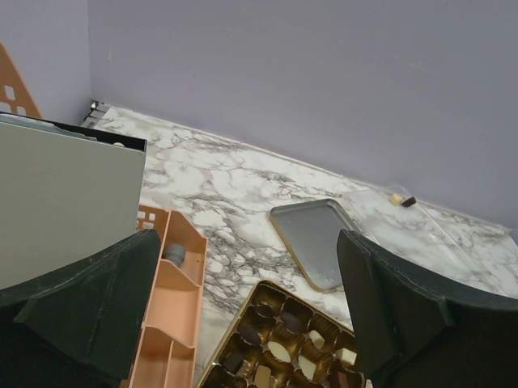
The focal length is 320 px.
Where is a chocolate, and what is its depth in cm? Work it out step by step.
Location: (292, 322)
Edges: (282, 313), (300, 332)
Size in pixels = sqrt((300 - 282)**2 + (332 - 313)**2) = 26 px
Physical size ~ 3.5 cm
Depth = focal length * physical size / size in pixels = 320 * 3.5 / 26 = 43.1 cm
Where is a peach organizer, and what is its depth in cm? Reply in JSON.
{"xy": [166, 351], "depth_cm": 35.2}
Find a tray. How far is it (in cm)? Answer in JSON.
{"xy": [308, 226], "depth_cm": 63.6}
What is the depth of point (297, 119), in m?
0.72
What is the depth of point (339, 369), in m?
0.40
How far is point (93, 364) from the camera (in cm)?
9.0
